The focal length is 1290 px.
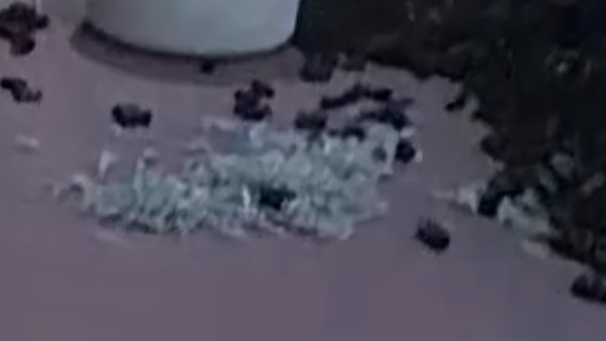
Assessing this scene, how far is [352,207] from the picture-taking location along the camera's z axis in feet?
2.177

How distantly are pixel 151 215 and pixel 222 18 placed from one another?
274 mm

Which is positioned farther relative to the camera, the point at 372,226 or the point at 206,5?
the point at 206,5

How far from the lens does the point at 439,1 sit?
3.359 feet

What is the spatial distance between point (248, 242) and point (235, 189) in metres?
0.045

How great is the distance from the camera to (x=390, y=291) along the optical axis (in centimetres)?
63.9

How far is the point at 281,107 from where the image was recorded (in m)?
0.796

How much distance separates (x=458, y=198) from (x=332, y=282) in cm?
9.5

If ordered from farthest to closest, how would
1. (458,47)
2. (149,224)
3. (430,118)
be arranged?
(458,47)
(430,118)
(149,224)

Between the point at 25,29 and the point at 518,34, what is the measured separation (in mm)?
335

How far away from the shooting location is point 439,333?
65.4 cm

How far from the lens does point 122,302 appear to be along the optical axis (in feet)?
2.095

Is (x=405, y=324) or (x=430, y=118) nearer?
(x=405, y=324)

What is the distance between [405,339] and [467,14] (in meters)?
0.400

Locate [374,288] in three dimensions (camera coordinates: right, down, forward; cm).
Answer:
(3.5, 5.8, 63.9)

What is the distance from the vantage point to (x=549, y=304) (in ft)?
2.059

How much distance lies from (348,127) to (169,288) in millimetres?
214

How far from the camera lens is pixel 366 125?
2.639ft

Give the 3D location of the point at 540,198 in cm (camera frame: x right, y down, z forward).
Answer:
(12.1, 1.4, 67.9)

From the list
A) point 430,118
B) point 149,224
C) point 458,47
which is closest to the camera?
point 149,224

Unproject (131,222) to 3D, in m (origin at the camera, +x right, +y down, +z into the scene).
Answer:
(-0.080, 0.024, 0.599)

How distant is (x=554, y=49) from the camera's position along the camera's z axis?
89.2 centimetres
